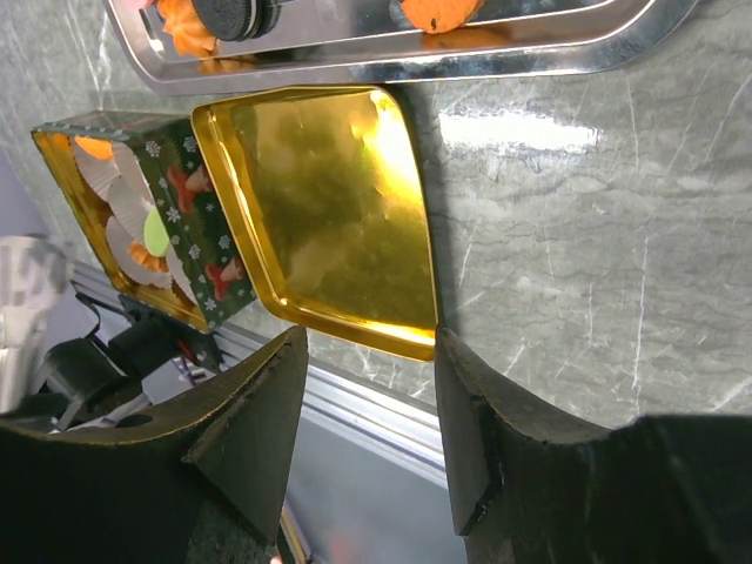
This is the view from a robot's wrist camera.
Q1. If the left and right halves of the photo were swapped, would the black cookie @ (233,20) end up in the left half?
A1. no

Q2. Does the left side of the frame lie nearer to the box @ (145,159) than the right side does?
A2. yes

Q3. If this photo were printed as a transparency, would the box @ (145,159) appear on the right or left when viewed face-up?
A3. left

